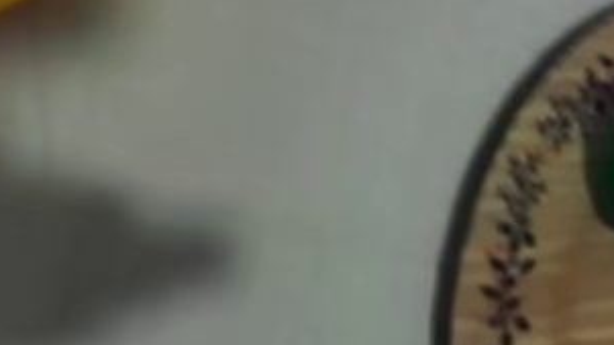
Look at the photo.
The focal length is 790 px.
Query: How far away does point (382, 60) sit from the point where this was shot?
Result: 32.0 centimetres
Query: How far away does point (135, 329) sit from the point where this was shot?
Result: 29.8 centimetres
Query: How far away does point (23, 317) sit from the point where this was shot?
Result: 29.1 centimetres
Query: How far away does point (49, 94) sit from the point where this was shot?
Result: 29.7 centimetres
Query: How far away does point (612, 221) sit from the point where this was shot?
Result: 32.7 centimetres
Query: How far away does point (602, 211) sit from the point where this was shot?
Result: 32.5 centimetres
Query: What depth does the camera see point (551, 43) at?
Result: 33.2 centimetres
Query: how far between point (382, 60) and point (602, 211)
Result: 11.5 centimetres
